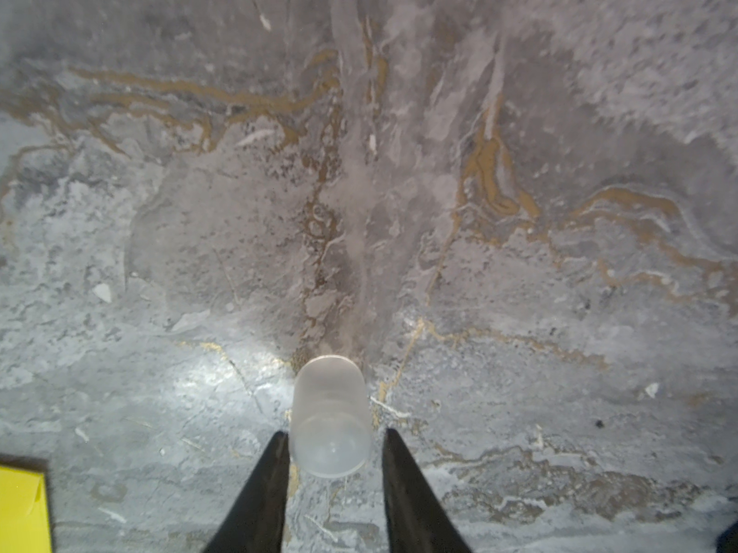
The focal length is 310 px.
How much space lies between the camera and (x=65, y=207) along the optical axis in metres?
0.078

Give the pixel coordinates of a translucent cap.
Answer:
(329, 407)

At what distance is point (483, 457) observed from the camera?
0.135 meters

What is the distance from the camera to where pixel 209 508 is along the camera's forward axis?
12.6cm

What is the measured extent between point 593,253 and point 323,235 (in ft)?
0.283

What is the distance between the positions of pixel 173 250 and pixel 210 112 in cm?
3.9

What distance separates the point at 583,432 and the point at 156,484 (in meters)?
0.174

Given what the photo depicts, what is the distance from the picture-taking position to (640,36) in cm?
8.6

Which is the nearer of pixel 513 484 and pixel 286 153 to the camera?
pixel 286 153

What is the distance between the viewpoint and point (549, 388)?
0.126 metres

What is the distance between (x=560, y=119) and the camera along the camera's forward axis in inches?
3.57

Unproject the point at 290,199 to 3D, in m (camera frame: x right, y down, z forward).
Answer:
(-0.023, -0.021, 0.087)

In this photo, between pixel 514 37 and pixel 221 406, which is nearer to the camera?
pixel 514 37

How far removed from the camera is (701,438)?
146 millimetres

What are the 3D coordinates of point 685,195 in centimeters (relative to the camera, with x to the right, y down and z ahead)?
(9.4, -2.3, 10.4)

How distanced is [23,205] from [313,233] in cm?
8.2

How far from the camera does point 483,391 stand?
0.401ft
